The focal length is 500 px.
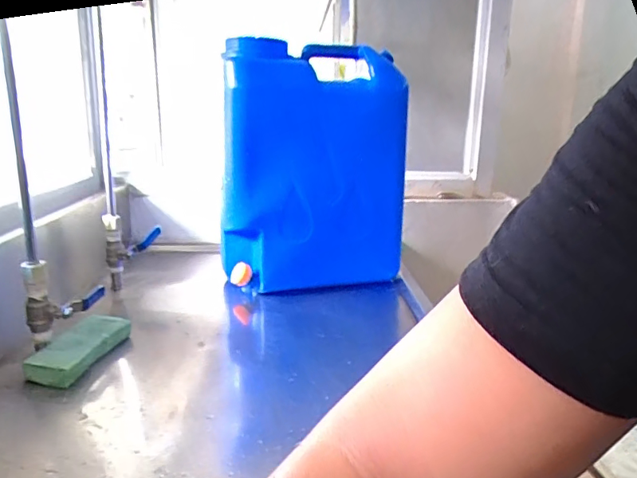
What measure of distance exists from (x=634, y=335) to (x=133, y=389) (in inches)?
21.51

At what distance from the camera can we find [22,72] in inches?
46.53

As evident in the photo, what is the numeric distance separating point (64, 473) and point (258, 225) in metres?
0.473

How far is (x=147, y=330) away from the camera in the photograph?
917mm

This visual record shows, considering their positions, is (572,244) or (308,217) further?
(308,217)

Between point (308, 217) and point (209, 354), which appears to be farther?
point (308, 217)

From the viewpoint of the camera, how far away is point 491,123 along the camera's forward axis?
1.173 metres

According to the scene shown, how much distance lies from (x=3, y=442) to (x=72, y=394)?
104mm

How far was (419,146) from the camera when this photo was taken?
4.433ft

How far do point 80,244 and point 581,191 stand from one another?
2.884 ft

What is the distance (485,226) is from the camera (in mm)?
1174

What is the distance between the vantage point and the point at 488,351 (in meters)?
0.200

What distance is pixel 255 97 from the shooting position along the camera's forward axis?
78.2 centimetres

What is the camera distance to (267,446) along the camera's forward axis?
502 mm

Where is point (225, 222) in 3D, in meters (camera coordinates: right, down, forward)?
(-0.157, -0.028, 0.841)

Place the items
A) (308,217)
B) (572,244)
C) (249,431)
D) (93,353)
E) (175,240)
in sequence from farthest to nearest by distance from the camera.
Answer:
(175,240)
(308,217)
(93,353)
(249,431)
(572,244)

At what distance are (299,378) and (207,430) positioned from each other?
0.470ft

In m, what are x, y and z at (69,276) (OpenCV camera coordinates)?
(-0.449, 0.068, 0.904)

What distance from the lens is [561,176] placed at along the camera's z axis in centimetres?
21.0

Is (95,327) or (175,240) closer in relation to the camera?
(95,327)

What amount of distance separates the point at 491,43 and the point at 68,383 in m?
1.040

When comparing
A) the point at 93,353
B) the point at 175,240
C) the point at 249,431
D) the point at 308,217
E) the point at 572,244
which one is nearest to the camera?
the point at 572,244

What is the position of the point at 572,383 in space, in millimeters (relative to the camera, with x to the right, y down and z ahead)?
(95, 54, 188)
